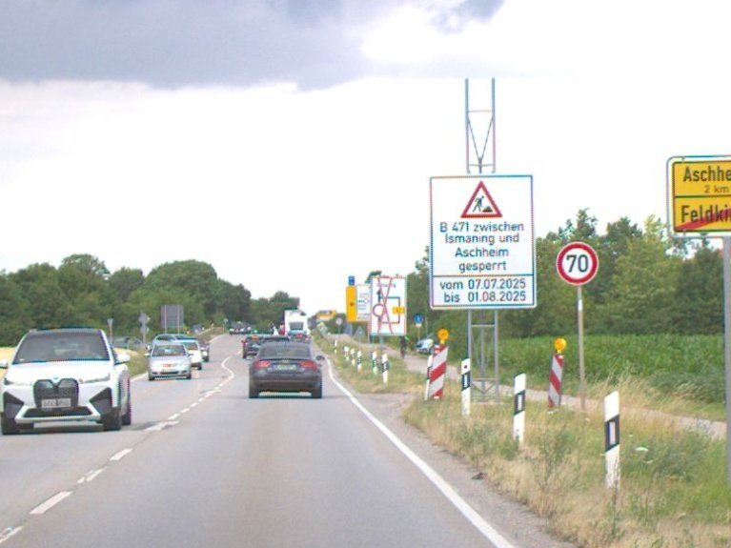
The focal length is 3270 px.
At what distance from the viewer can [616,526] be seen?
79.9ft

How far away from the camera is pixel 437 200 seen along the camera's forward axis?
61.5 m

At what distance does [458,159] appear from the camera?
61.3 m

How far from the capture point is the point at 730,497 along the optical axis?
26830 mm

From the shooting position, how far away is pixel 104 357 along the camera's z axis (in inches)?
2110

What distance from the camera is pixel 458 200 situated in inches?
2402

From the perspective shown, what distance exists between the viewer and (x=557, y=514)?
1093 inches
